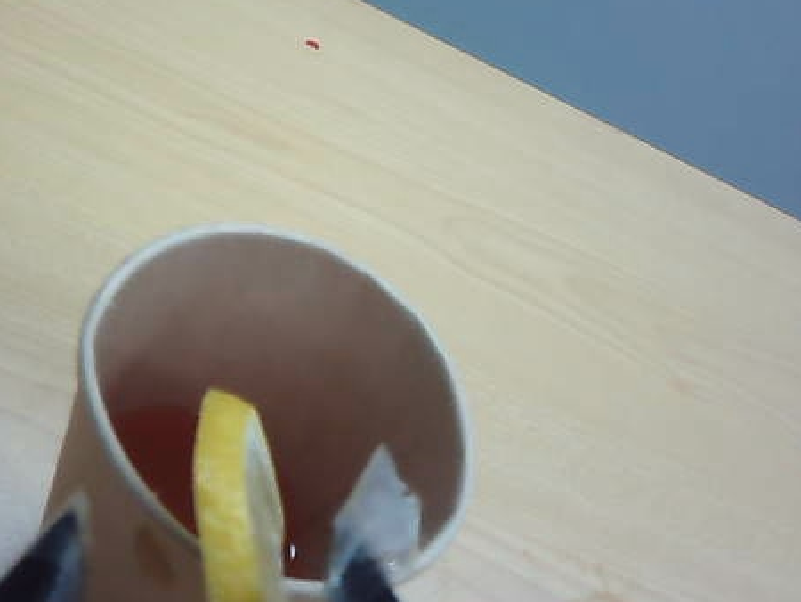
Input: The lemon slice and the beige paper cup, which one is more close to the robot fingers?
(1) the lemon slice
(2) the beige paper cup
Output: 1
